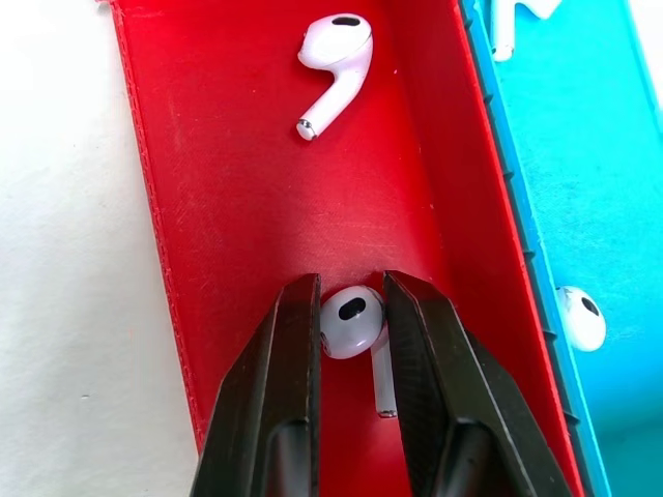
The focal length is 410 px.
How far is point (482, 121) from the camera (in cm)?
9.0
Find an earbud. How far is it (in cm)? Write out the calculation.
Position in the image: (585, 321)
Edges: (576, 288), (592, 350)
Size in pixels = √((592 − 576)² + (350 − 288)²) = 64 px
Actual size ≈ 1.7 cm
Distance = focal length × actual size ÷ size in pixels = 410 × 1.7 ÷ 64 = 10.9 cm
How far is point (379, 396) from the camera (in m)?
0.103
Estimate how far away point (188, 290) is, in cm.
10.6
